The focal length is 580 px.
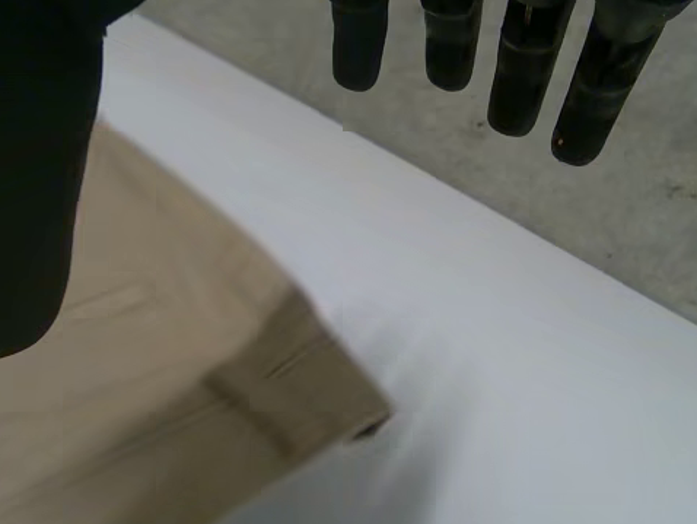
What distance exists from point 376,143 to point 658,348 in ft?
1.208

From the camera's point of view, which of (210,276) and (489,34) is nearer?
(210,276)

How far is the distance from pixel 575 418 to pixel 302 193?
0.264m

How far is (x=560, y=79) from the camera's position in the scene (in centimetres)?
58.6

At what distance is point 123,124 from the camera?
0.449 metres

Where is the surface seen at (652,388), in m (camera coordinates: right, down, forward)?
(0.231, 0.096, 0.434)

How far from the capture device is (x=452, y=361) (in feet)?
1.154

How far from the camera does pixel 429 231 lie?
0.521 m

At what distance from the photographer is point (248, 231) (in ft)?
1.243

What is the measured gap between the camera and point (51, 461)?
197 mm

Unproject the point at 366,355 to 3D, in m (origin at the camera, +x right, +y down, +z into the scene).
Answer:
(0.010, 0.053, 0.322)

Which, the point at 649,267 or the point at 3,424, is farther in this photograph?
the point at 649,267

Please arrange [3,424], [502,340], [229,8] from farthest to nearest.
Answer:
[229,8] > [502,340] > [3,424]

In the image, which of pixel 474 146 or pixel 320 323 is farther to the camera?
pixel 474 146

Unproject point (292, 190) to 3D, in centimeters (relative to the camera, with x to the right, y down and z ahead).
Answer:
(-4.6, -5.8, 47.2)

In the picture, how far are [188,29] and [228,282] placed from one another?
0.530 m

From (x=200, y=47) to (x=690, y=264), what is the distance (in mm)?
622

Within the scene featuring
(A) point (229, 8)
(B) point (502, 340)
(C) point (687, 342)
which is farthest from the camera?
(A) point (229, 8)

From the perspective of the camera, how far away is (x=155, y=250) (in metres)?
0.324

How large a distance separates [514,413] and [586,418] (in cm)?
6.3

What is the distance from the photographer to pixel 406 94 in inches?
25.74

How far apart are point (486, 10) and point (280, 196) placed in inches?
12.31

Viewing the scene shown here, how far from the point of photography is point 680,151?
564 millimetres
